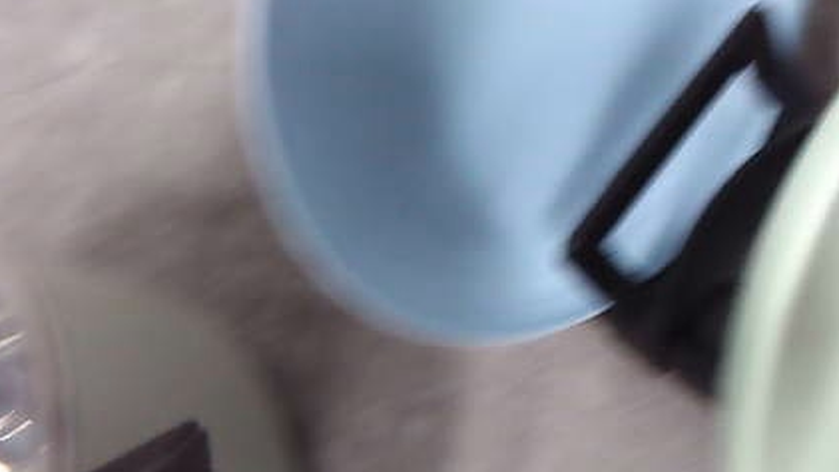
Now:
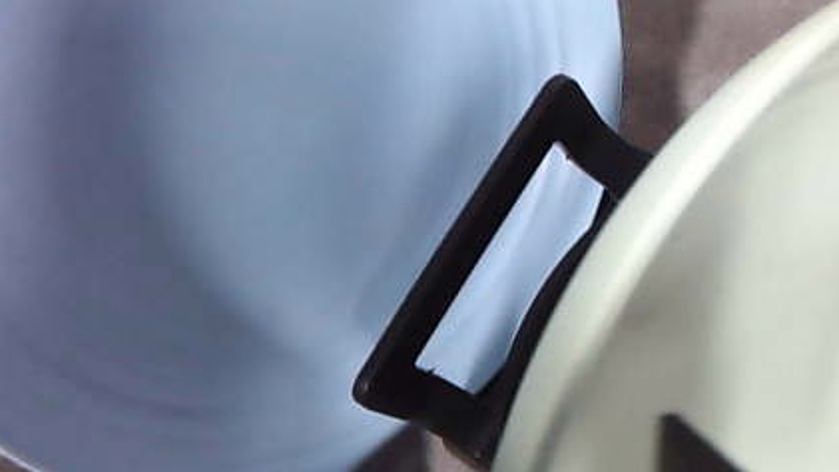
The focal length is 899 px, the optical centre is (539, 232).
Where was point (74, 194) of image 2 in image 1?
[369, 52]
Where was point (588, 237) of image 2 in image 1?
[756, 160]
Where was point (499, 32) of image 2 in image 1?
out of view
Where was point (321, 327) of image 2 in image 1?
[520, 207]
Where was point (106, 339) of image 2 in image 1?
[370, 179]
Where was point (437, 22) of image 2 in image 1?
out of view
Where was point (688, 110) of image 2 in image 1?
out of view
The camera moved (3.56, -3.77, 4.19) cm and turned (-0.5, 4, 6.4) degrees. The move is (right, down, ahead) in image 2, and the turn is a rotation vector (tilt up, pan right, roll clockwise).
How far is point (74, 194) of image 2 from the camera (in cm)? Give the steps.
In image 1: (369, 52)
Lens distortion: small
Without the rotation = (369, 52) rotated by (0.5, -4, -6.4) degrees = (283, 65)
Parallax in x = 283 − 74 = 209 px
Pixels from centre = 283 − 539 = -256 px
Depth = (focal length × move right − pixels from centre × move ahead) / parallax = (899 × 3.56 − (-256) × 4.19) / 209 = (3200.44 − (-1072.64)) / 209 = 4273.08 / 209 = 20.4 cm
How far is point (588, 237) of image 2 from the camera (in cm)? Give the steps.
In image 1: (756, 160)
Lens distortion: small
Without the rotation = (756, 160) rotated by (0.5, -4, -6.4) degrees = (681, 133)
Parallax in y = 133 − 237 = -104 px
Pixels from centre = 133 − 232 = -99 px
Depth = (focal length × move down − pixels from centre × move ahead) / parallax = (899 × (-3.77) − (-99) × 4.19) / (-104) = (-3389.23 − (-414.81)) / (-104) = -2974.42 / (-104) = 28.6 cm
